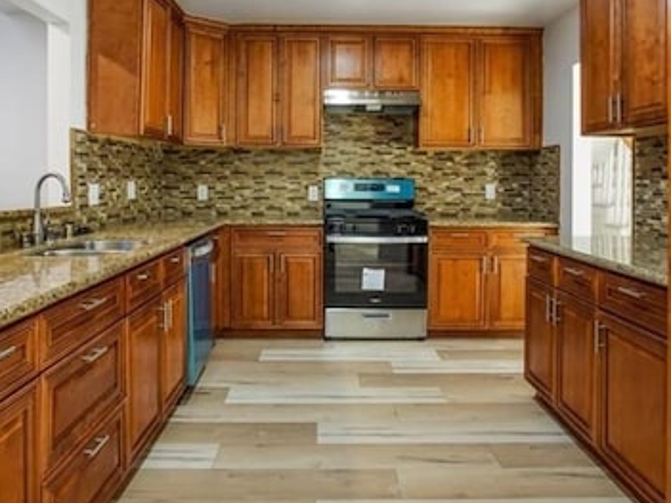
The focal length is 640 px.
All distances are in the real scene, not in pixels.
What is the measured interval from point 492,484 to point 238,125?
10.6 feet

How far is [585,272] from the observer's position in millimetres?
2612

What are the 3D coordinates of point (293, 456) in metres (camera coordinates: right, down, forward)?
(-0.17, 0.85, 2.73)

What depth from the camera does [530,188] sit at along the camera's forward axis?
5.12 meters

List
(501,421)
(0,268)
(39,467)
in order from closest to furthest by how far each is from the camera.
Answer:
(39,467) → (0,268) → (501,421)

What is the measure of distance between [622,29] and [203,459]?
2.57m

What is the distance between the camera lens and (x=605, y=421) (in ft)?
8.25

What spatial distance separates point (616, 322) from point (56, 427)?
6.24 ft

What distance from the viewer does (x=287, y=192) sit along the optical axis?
16.9ft

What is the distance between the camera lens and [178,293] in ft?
10.3

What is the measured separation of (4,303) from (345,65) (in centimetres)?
368

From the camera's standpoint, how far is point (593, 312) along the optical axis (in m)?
2.57

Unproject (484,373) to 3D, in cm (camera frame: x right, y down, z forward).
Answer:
(91, 74, 391)

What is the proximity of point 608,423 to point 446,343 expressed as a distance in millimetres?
2157

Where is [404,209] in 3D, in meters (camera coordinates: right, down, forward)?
(0.55, -0.34, 5.04)

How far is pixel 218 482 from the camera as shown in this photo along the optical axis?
2.50m

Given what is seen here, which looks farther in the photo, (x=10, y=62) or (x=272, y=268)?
(x=272, y=268)

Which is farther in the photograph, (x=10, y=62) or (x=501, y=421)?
(x=10, y=62)

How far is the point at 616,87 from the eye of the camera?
9.20 ft

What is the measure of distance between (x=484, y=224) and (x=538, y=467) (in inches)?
89.6

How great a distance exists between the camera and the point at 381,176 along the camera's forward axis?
5.14 meters

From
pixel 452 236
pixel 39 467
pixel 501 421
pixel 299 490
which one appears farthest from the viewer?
pixel 452 236

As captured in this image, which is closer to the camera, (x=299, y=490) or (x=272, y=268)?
(x=299, y=490)
